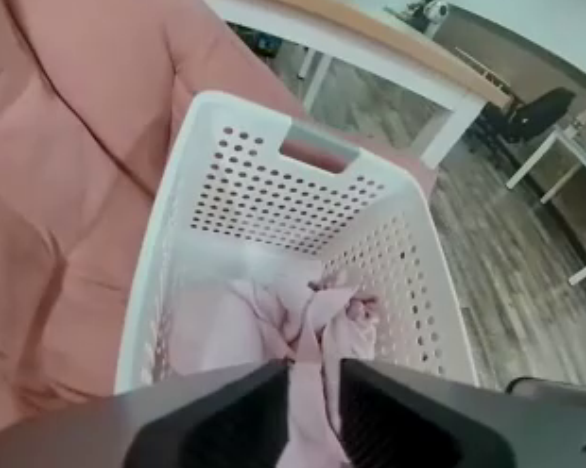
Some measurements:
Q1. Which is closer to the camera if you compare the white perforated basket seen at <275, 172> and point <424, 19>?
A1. The white perforated basket seen at <275, 172>.

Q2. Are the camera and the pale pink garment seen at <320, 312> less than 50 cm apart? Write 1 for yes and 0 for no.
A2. 1

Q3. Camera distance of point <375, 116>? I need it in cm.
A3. 205.1 cm.

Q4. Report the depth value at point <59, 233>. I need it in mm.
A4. 202 mm.

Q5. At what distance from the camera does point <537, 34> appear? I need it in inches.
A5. 89.5 in.

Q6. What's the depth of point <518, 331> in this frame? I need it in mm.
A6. 1089 mm.

